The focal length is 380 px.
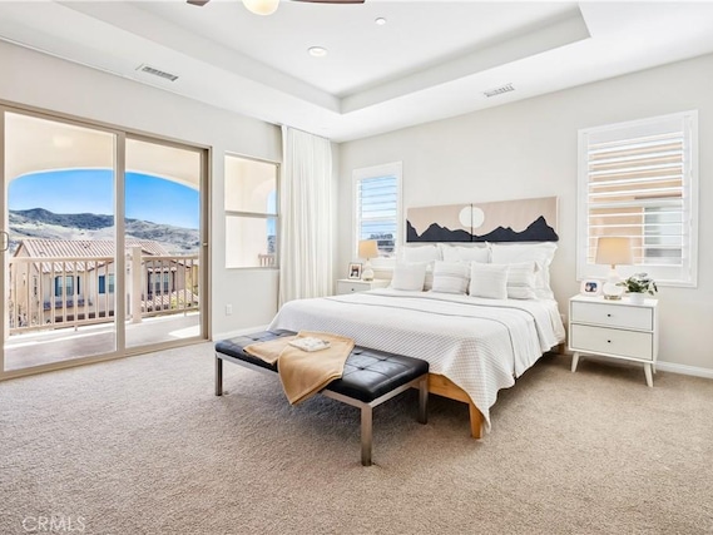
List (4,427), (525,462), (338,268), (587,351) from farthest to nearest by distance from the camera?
(338,268), (587,351), (4,427), (525,462)

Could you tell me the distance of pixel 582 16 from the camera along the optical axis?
2.92 m

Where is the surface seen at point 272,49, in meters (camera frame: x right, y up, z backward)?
(-0.77, 2.01, -3.55)

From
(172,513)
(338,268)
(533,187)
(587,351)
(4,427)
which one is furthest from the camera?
(338,268)

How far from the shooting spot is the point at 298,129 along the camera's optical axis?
17.4ft

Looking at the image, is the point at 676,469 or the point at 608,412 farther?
the point at 608,412

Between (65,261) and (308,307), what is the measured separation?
3.56 meters

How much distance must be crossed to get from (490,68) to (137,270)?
471 centimetres

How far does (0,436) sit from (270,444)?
1551 mm

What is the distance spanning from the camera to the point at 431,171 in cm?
493

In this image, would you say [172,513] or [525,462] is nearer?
[172,513]

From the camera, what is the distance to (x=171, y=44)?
3176mm

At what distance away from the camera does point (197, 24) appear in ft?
10.4

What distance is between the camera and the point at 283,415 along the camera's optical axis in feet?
8.18

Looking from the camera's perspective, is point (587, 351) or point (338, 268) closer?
point (587, 351)

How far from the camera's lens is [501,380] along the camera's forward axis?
233 cm

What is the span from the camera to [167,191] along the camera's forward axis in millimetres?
4795

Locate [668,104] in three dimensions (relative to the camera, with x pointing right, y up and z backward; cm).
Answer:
(276, 144, -334)

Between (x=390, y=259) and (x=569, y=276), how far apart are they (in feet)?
7.52

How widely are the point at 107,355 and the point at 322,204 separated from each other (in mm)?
3242

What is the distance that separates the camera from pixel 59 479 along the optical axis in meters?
1.81

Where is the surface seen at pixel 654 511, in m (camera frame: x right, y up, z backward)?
(1.23, -1.00, -1.55)

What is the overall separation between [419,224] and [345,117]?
64.7 inches
